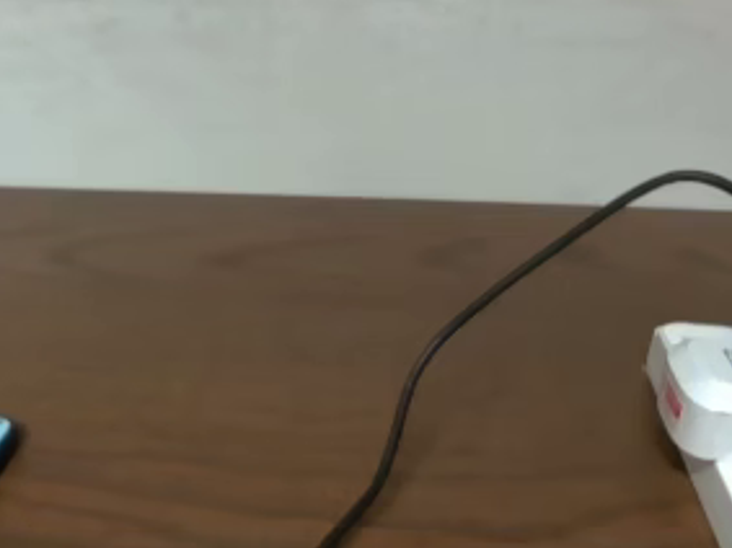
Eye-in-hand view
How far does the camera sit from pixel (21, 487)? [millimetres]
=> 345 millimetres.
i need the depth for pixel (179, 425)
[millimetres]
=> 384 millimetres.
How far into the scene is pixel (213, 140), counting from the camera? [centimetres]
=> 60.3 centimetres.
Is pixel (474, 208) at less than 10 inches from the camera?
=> Nope.
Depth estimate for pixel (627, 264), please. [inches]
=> 21.0 inches.
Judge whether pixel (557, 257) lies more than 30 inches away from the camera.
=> Nope.
